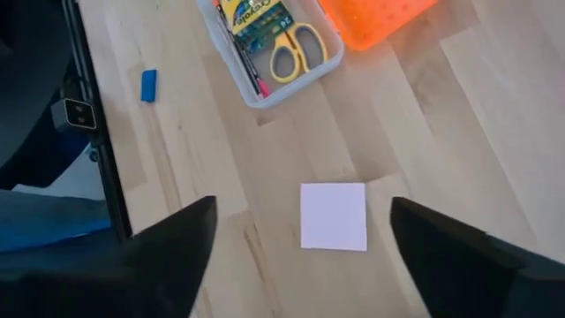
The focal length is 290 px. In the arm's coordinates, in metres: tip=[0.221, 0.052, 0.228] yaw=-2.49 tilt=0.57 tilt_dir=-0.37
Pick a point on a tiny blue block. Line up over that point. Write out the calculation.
Tiny blue block: at (150, 73)
Spot straight below the gripper: (354, 197)
Error right in the picture ~ -0.292 m
Error up in the picture ~ 0.181 m
Picture right, in the arm's axes = (cos(yaw), sin(yaw)) = (cos(-2.49), sin(-2.49)) = (-0.795, -0.606)
Picture up, in the arm's axes = (-sin(yaw), cos(yaw)) = (0.606, -0.795)
Move = error right * picture right + error up * picture up = -0.292 * (-0.795, -0.606) + 0.181 * (0.606, -0.795) = (0.342, 0.033) m
Goal = tip + move = (0.221, 0.052) + (0.342, 0.033) = (0.563, 0.085) m
Distance to move = sqrt(0.342**2 + 0.033**2) = 0.344 m
Lined up to begin with (within 0.02 m)? 0.344 >= 0.02, so no
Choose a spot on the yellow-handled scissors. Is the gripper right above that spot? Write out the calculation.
Yellow-handled scissors: at (289, 45)
Spot straight below the gripper: (354, 197)
Error right in the picture ~ -0.075 m
Error up in the picture ~ 0.190 m
Picture right, in the arm's axes = (cos(yaw), sin(yaw)) = (cos(-2.49), sin(-2.49)) = (-0.795, -0.606)
Picture up, in the arm's axes = (-sin(yaw), cos(yaw)) = (0.606, -0.795)
Move = error right * picture right + error up * picture up = -0.075 * (-0.795, -0.606) + 0.190 * (0.606, -0.795) = (0.175, -0.106) m
Goal = tip + move = (0.221, 0.052) + (0.175, -0.106) = (0.396, -0.054) m
Distance to move = sqrt(0.175**2 + (-0.106)**2) = 0.205 m
Lined up (within 0.02 m)? 0.205 >= 0.02, so no
